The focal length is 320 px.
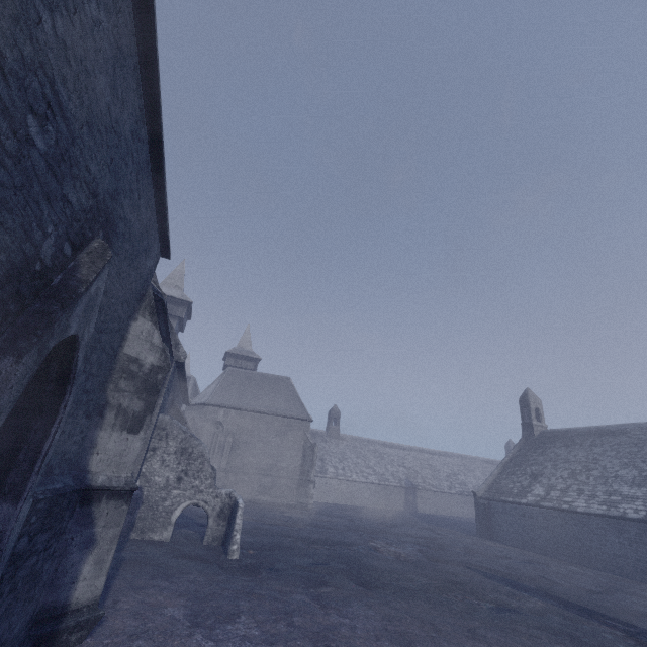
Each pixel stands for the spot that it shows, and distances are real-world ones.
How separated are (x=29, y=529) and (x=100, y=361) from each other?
8.32 ft

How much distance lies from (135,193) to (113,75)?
6.24 ft

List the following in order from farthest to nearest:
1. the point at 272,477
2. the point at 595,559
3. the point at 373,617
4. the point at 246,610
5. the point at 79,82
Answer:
the point at 272,477 > the point at 595,559 > the point at 373,617 > the point at 246,610 > the point at 79,82

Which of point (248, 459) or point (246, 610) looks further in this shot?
point (248, 459)

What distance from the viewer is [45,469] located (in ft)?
15.1

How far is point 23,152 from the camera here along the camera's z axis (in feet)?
8.54

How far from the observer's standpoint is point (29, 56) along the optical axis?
2.41 metres

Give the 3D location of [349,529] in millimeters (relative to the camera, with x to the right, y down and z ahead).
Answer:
(1705, 13603, 21391)

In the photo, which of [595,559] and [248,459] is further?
[248,459]

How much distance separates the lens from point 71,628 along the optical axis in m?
5.30

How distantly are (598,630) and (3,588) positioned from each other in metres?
13.8

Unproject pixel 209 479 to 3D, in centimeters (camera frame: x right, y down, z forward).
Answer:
(-483, 663, 1373)

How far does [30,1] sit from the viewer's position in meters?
2.29

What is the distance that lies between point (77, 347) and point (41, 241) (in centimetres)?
142

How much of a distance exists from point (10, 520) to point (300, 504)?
27.7 meters

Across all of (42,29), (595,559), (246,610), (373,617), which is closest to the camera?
(42,29)

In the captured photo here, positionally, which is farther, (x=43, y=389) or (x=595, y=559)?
(x=595, y=559)

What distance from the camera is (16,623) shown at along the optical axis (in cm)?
430

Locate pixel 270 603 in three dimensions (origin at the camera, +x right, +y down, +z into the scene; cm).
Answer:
(-133, 698, 808)

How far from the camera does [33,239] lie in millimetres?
3018

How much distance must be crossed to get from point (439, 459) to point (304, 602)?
50.9 meters

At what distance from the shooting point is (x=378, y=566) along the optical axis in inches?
508

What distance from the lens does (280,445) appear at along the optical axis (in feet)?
98.2
